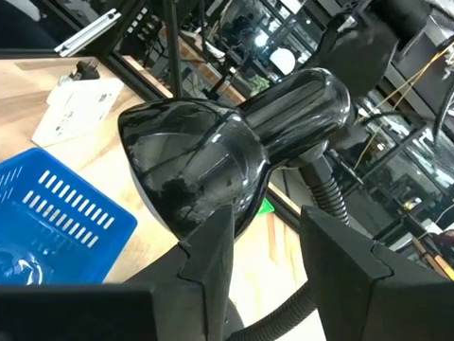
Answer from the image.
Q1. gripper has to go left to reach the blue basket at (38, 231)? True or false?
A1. True.

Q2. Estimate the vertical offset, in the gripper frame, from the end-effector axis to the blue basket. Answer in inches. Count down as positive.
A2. 3.7

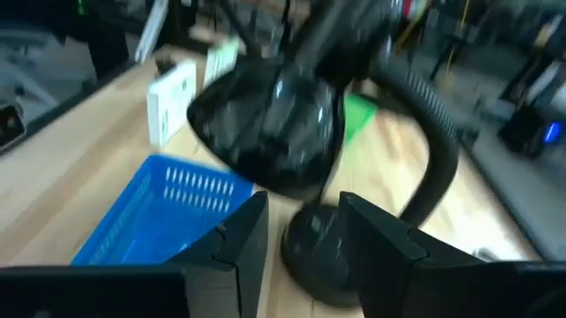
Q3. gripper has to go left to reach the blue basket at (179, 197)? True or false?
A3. True.

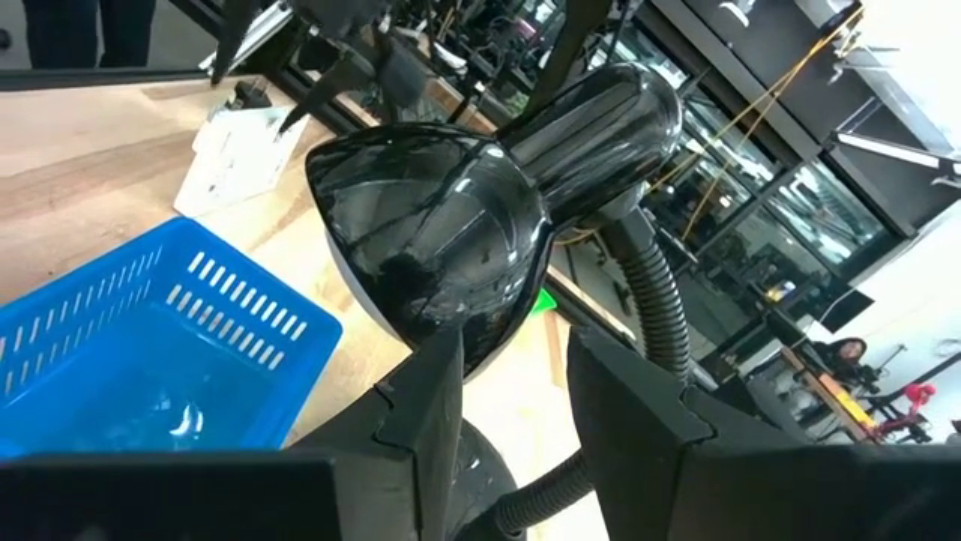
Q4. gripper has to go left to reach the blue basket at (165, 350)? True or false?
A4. True.

